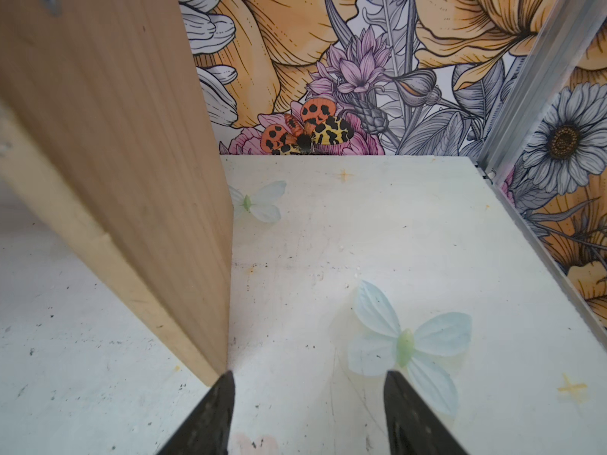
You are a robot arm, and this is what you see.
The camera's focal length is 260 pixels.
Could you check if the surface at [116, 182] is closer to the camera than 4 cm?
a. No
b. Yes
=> a. No
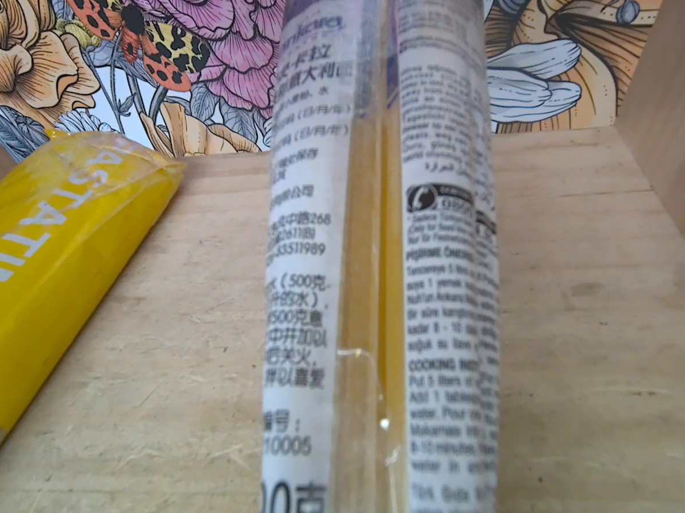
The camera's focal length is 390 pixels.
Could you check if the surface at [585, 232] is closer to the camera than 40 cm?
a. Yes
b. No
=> a. Yes
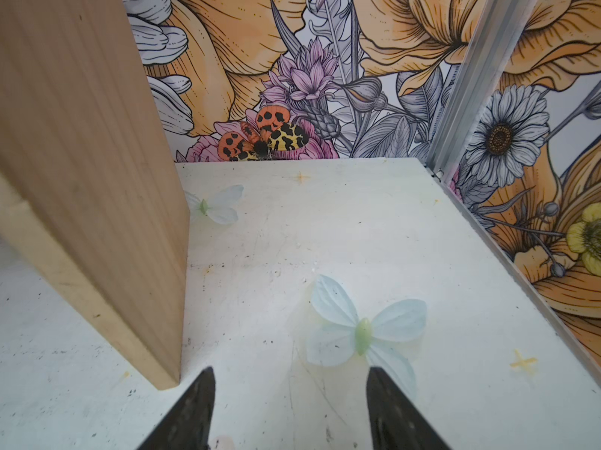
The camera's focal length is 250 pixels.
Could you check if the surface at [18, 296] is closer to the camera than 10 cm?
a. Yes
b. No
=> b. No
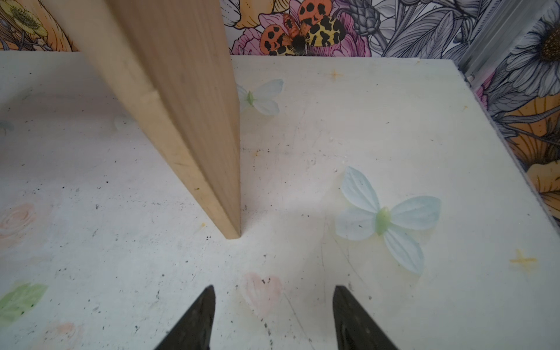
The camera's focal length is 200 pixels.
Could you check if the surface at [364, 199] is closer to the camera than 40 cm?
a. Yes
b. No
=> a. Yes
